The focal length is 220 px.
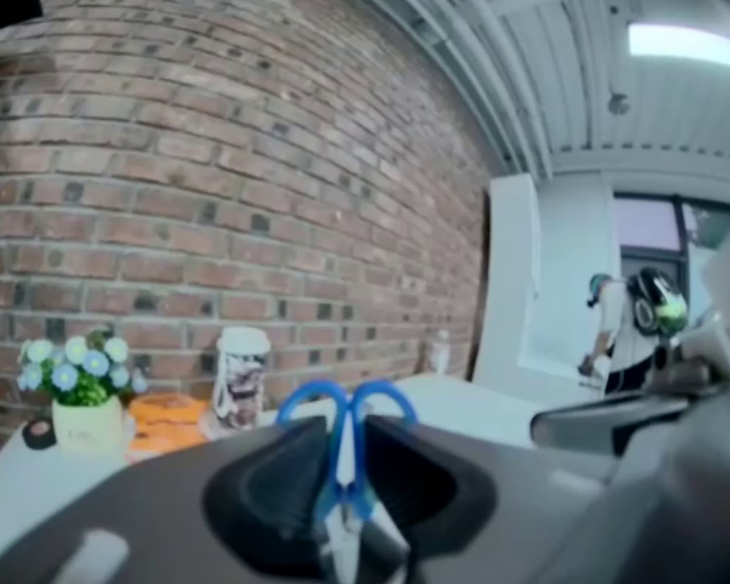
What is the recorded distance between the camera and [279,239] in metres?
0.427

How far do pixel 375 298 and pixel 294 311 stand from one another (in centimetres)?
26.2

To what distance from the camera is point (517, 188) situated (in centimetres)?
113.9

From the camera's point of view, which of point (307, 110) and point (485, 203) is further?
point (485, 203)

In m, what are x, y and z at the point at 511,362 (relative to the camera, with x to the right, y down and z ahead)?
(0.835, 0.382, 1.072)

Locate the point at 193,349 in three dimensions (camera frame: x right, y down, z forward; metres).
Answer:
(-0.311, 0.103, 0.314)

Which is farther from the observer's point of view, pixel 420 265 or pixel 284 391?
pixel 420 265

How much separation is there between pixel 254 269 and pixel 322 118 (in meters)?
0.435

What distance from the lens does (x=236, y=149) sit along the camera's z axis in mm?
347

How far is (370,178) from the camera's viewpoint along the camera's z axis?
23.59 inches

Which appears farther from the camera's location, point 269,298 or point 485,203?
point 485,203

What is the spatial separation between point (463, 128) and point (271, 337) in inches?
60.61

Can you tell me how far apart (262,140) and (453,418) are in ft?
2.546

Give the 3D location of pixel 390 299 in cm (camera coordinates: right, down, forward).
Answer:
(8.0, 2.5, 68.8)

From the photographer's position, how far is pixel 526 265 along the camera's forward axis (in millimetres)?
1084

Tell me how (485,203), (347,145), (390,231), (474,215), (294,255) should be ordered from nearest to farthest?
(294,255) < (347,145) < (390,231) < (474,215) < (485,203)

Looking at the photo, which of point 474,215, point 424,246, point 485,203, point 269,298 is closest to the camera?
point 269,298

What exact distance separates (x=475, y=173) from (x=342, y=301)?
1.278 meters

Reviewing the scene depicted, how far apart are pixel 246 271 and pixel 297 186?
221 millimetres

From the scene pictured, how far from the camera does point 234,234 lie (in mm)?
361

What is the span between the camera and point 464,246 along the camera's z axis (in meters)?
1.093

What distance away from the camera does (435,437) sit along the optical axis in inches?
2.82

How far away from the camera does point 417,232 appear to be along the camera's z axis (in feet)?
2.544
